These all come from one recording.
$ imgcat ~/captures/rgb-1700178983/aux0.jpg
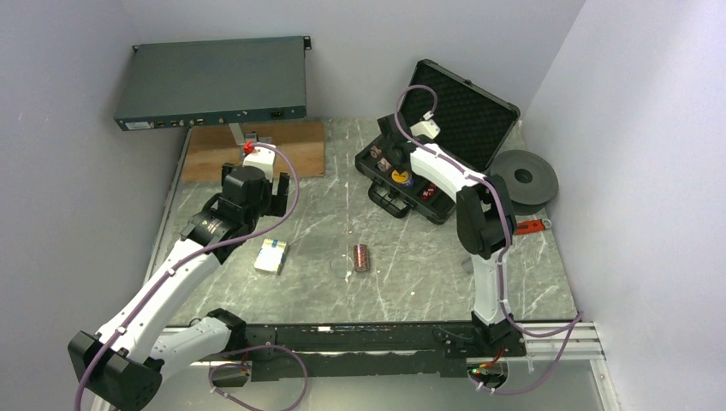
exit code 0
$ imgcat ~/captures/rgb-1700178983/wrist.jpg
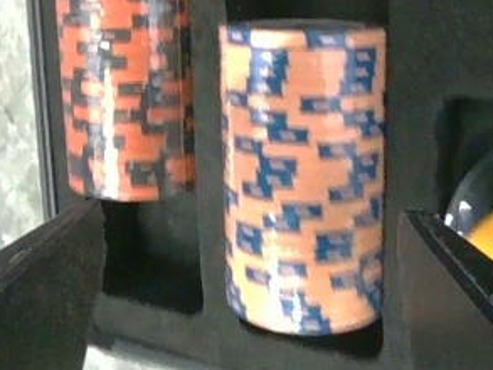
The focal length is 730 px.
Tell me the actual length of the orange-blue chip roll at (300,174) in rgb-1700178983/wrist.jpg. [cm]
6.9 centimeters or so.

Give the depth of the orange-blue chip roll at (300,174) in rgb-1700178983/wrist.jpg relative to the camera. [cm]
Around 15.7 centimeters.

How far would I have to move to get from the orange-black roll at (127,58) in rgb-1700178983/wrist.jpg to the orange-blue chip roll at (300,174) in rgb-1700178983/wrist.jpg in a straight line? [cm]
Straight line: 5.4 centimeters.

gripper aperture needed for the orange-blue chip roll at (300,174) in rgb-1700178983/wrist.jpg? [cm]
Looks like 3.6 centimeters.

